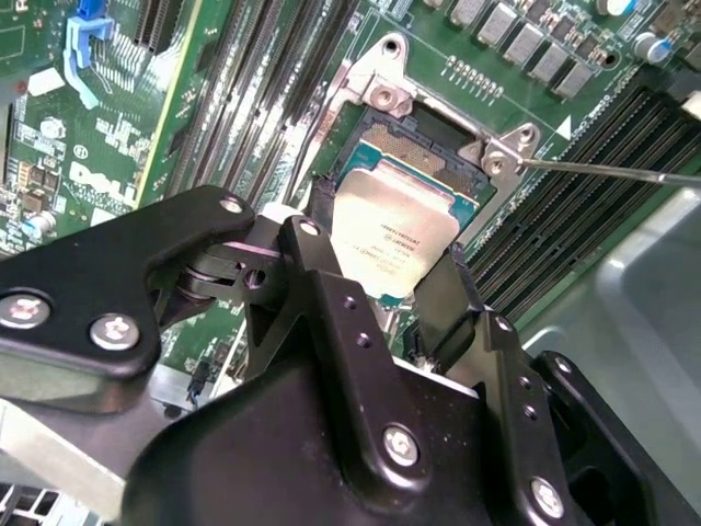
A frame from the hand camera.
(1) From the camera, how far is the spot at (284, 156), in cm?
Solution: 15.7 cm
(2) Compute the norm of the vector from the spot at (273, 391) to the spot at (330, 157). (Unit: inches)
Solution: 4.2 in
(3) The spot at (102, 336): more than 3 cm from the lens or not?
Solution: Yes
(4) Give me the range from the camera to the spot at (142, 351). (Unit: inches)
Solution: 2.4 in
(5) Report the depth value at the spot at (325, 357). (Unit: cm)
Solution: 7.4 cm
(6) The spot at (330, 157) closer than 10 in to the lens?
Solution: Yes
